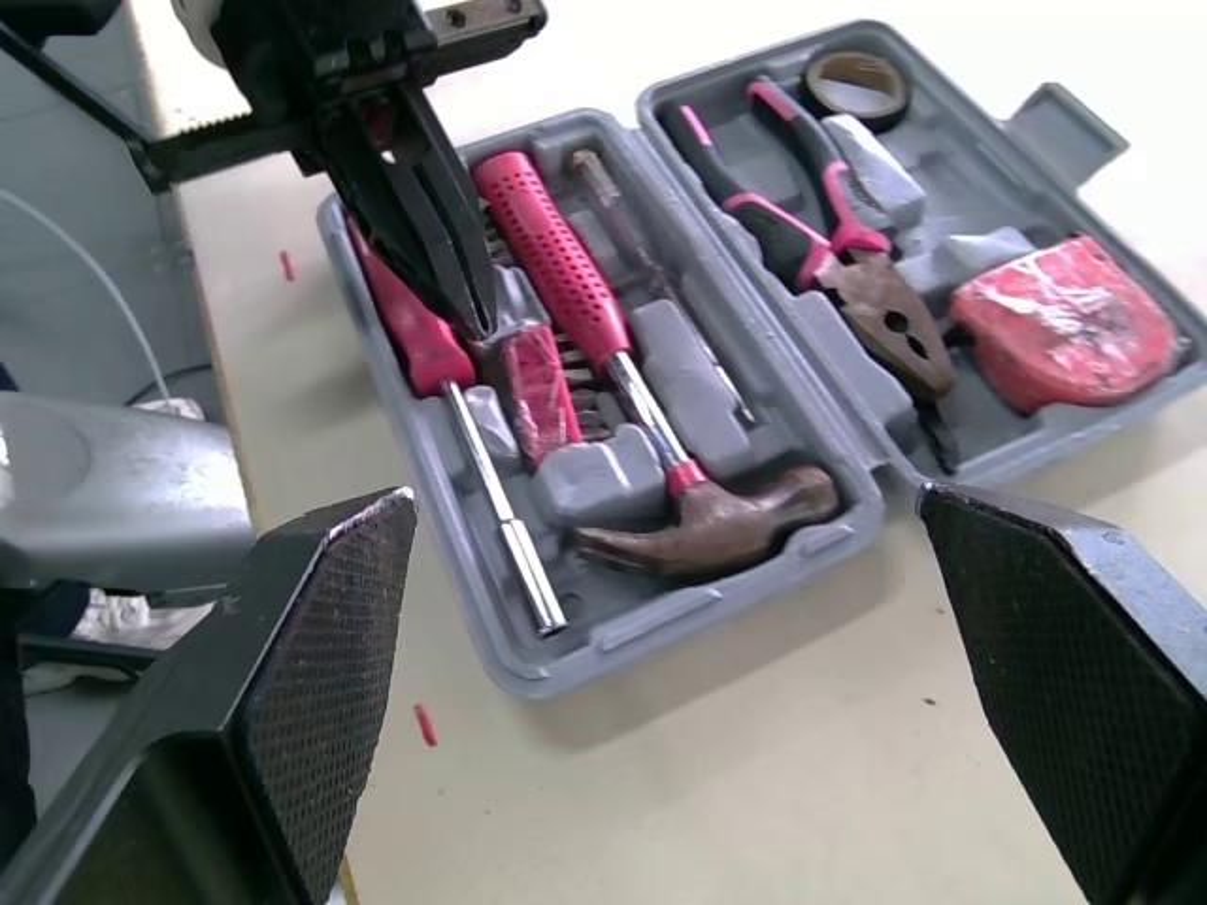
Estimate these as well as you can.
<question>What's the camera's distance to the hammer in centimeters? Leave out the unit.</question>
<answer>23.3</answer>
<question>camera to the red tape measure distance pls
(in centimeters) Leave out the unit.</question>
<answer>22.9</answer>
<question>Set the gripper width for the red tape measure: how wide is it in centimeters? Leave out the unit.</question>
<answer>5.8</answer>
